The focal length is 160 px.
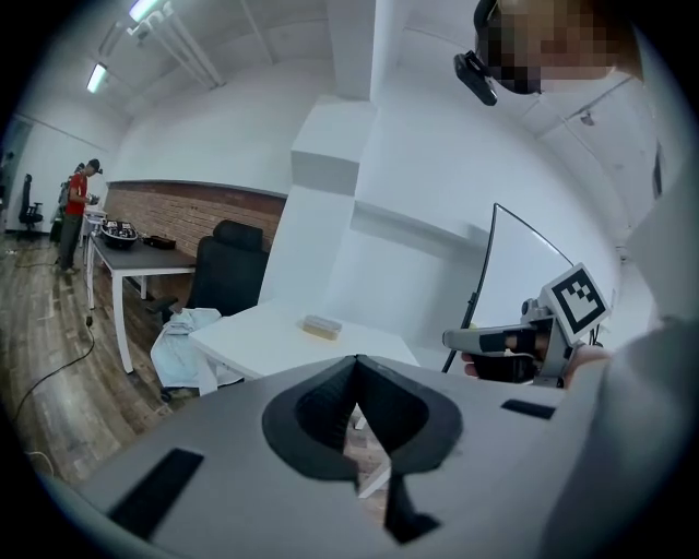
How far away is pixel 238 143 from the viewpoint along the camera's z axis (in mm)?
958

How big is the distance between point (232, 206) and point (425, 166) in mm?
1485

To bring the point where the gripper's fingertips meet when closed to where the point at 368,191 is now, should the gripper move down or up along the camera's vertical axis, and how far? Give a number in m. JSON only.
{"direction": "up", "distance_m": 0.574}

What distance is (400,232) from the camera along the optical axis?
3.570 feet

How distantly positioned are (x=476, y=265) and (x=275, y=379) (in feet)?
4.679

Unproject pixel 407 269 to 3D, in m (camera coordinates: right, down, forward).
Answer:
(0.390, -0.057, 1.097)

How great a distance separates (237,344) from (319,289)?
0.558 m

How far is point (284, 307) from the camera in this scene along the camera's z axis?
839 millimetres

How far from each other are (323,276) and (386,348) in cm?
51.0

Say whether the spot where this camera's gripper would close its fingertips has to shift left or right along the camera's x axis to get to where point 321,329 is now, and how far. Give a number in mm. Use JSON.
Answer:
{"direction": "left", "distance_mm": 129}

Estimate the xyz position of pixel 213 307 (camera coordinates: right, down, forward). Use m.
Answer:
(-0.877, 0.192, 0.864)

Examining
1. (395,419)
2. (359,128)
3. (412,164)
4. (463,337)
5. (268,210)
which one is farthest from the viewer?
(268,210)

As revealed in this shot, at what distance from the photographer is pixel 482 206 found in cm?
90.7

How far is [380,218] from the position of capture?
1088 mm

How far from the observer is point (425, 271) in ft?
3.591

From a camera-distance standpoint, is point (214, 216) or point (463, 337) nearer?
point (463, 337)

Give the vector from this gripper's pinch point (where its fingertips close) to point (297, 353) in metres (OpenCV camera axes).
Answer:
(-0.183, 0.195, 0.387)

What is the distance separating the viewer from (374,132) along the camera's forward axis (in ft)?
2.706

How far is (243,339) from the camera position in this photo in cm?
45.6

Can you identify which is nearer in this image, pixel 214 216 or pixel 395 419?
pixel 395 419

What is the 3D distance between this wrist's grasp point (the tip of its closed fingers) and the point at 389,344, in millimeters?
750

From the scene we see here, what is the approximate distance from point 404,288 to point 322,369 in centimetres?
108.7

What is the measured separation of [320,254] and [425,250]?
0.716 m

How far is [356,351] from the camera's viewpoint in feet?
2.070

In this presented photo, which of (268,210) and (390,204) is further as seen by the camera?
(268,210)

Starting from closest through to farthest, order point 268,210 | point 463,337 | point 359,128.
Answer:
point 463,337
point 359,128
point 268,210

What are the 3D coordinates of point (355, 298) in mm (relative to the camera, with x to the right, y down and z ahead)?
(30, 145, 1113)
